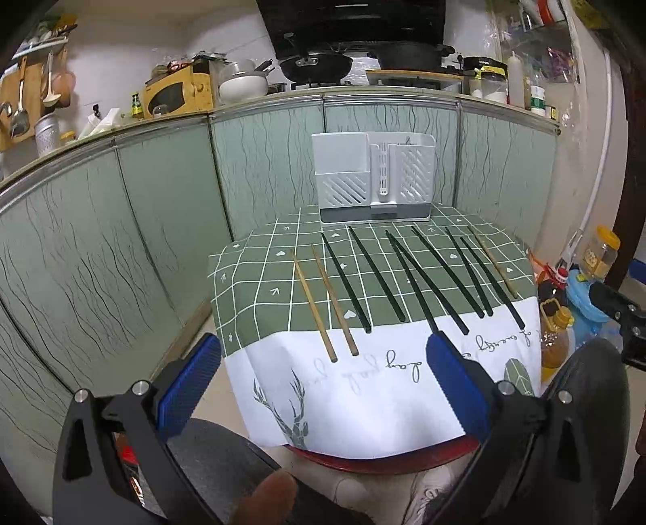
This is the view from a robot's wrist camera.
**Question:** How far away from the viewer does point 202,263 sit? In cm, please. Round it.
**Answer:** approx. 87 centimeters

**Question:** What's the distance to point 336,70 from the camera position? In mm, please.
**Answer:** approx. 804 millimeters

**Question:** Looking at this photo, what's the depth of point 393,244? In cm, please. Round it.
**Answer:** approx. 42 centimeters

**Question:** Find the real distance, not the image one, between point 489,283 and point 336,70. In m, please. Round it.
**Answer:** approx. 1.00 meters

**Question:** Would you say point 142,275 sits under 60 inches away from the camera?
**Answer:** yes

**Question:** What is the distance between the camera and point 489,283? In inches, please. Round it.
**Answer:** approx. 13 inches

